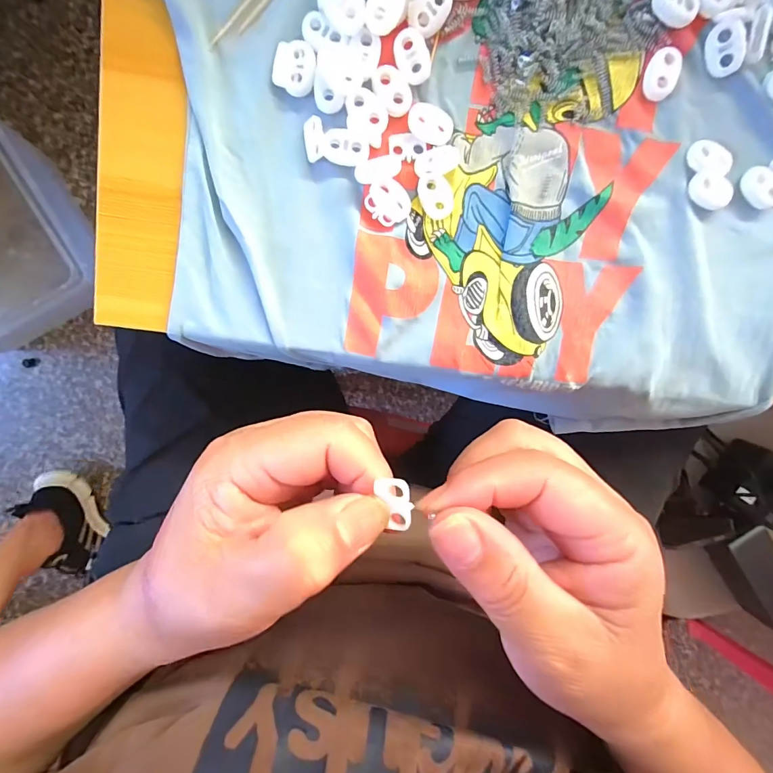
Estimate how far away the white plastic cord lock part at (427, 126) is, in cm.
19.4
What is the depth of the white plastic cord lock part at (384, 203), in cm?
19.7
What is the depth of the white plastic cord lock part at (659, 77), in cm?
19.6
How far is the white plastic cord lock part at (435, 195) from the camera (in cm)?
19.8
